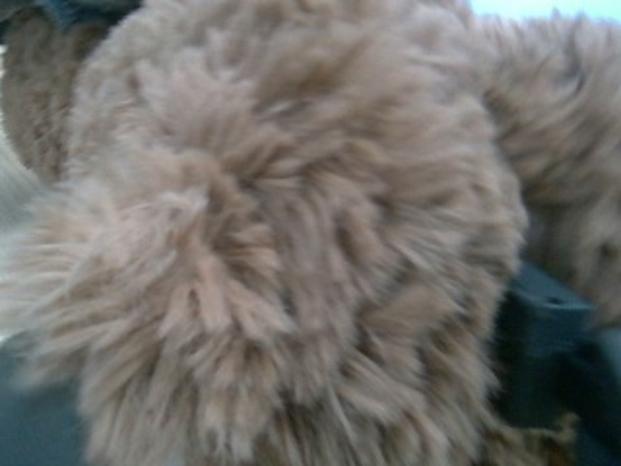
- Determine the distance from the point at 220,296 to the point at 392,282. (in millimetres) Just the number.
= 28
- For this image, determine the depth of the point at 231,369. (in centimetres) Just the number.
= 6.3
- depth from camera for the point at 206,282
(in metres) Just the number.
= 0.065
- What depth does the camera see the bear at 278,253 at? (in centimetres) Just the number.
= 6.8
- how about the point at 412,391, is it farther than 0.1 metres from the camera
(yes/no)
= no
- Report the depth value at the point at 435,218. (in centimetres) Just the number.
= 7.1
